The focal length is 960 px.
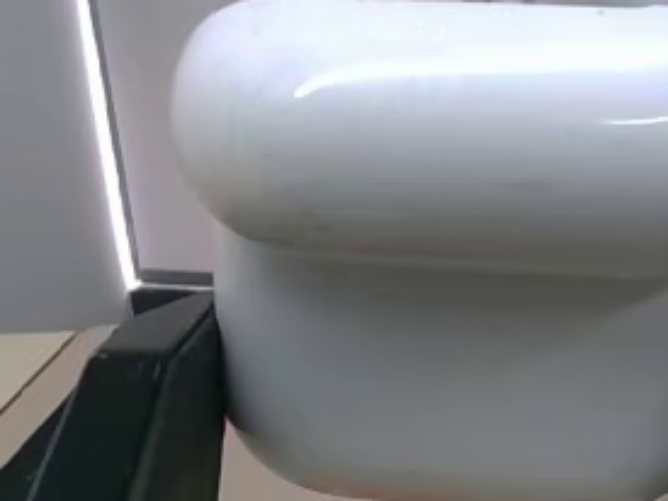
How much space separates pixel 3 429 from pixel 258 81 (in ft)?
1.844

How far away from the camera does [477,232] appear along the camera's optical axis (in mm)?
73

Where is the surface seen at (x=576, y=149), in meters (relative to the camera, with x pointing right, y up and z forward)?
(0.017, 0.007, 0.068)

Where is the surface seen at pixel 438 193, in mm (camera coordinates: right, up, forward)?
(8, 4, 71)

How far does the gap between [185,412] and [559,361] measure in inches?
1.30

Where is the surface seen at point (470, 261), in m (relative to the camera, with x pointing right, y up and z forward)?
(0.011, -0.001, 0.077)

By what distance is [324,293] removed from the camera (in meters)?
0.084

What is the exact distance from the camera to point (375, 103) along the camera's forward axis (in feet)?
0.231

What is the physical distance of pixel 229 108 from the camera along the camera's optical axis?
0.073 metres

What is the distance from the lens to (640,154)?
0.068 meters

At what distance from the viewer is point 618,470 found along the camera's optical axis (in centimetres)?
8.8

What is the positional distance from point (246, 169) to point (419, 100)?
0.014 meters

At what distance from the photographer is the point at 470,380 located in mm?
86

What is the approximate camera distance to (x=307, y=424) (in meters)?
0.090

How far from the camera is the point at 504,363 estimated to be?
8.5cm
